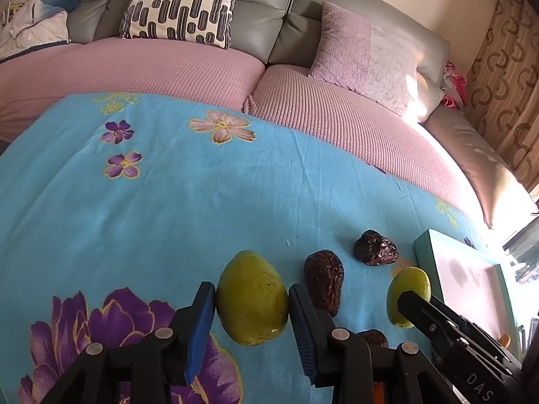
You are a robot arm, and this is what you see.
Sharing only one half of the picture, right or left, which half would mostly show the smaller green fruit at (411, 278)?
A: left B: right
B
A curtain drawn sideways across the camera's view hides the smaller green fruit at (411, 278) sooner than the large green fruit at (252, 298). Was it drawn from the left or right?
A: right B: left
A
Starting at the middle of the photo, does the path to the blue floral cloth at (125, 200) head towards or away from the right border?
A: away from B: towards
A
